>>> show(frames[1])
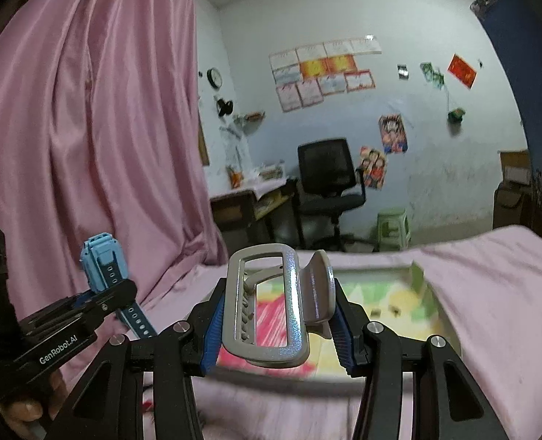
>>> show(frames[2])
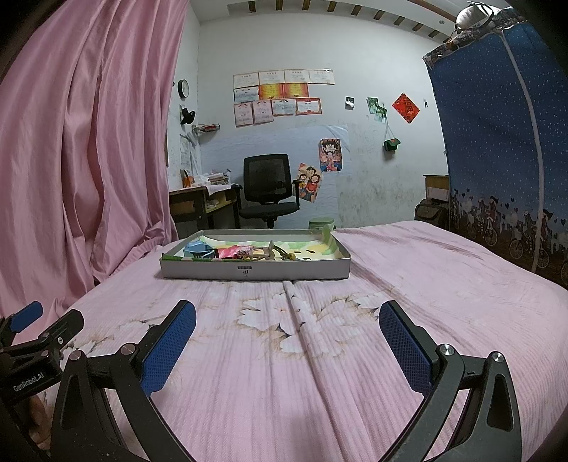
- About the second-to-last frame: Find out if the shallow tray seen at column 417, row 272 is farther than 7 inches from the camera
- yes
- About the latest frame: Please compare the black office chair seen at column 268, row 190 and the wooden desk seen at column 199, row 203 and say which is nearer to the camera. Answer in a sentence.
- The nearer one is the wooden desk.
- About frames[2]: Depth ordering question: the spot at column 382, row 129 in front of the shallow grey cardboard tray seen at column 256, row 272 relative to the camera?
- no
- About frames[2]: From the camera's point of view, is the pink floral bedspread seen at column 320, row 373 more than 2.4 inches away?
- yes
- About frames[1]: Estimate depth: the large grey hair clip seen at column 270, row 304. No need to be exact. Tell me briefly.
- 14 inches or so.
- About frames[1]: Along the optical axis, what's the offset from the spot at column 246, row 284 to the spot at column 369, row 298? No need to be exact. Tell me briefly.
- Approximately 8 inches.
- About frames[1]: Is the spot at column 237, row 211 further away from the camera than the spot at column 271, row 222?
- no
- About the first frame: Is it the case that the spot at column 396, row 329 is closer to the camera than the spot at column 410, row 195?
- yes
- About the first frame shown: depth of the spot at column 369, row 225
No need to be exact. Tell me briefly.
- Approximately 78 inches.
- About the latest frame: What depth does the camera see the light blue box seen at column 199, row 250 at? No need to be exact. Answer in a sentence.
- It's 16 inches away.
